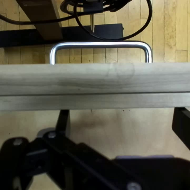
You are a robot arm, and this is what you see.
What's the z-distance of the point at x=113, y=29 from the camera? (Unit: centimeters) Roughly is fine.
About 86cm.

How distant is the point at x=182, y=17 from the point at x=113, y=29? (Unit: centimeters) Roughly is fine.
Roughly 37cm in a straight line.

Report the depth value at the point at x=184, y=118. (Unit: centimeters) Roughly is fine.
Looks like 14cm.

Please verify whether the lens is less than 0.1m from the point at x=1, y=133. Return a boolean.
false

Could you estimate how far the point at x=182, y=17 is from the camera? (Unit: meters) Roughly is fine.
That's 0.96m.

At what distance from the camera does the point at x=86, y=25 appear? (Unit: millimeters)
Maybe 891mm.

